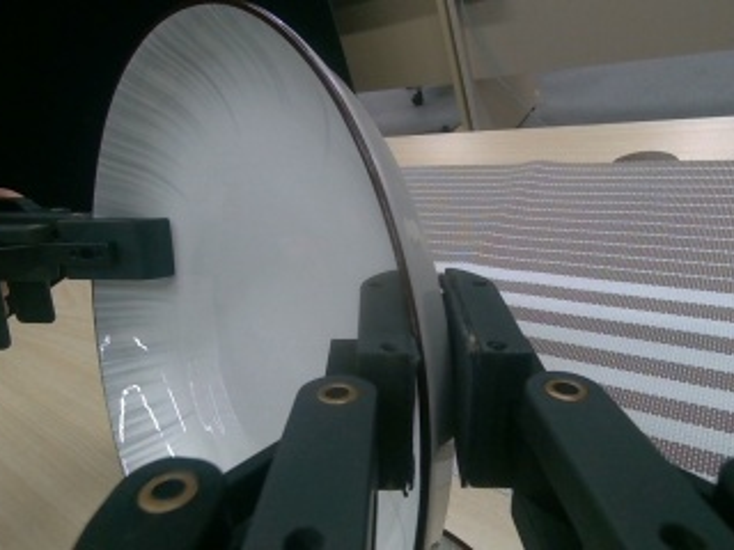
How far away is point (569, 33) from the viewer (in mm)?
1511

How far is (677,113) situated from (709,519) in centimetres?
230.4

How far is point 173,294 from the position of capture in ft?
0.677

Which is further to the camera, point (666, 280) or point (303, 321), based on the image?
point (666, 280)

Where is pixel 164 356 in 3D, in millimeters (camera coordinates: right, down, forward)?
(-85, 34, 210)

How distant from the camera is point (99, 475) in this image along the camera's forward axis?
12.08 inches

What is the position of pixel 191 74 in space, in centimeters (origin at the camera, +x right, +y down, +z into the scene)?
(-5.5, -6.3, 15.8)

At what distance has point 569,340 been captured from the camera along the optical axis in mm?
275

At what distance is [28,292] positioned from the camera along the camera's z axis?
211mm

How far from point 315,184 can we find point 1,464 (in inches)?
13.70

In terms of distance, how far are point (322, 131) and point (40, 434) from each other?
35.3cm

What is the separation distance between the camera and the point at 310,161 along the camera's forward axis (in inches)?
5.55

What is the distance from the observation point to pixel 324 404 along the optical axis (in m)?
0.065

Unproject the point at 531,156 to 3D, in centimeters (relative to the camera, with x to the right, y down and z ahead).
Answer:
(15.3, -11.0, 46.2)

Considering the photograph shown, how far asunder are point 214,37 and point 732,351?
0.263 m

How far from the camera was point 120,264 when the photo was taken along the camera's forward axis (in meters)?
0.193

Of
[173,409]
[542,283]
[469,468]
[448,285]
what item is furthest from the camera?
[542,283]

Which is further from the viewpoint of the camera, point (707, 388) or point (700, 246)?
point (700, 246)

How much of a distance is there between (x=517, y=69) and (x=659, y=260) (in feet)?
5.121

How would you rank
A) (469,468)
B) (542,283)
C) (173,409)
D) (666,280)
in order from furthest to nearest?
(542,283)
(666,280)
(173,409)
(469,468)

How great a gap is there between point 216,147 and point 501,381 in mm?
135

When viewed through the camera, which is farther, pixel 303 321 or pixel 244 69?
pixel 303 321

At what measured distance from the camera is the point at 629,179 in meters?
0.381
